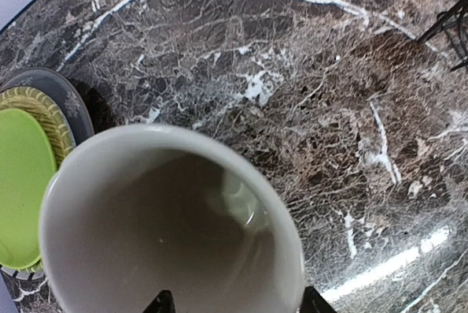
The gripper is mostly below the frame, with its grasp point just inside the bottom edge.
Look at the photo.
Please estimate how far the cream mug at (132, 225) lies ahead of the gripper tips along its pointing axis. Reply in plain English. Approximately 4 centimetres.
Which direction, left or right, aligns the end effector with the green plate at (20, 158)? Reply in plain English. It's left for the green plate at (20, 158).
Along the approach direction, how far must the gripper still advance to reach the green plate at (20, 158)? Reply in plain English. 11 centimetres ahead.
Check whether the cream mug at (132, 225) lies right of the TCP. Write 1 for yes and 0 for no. 0
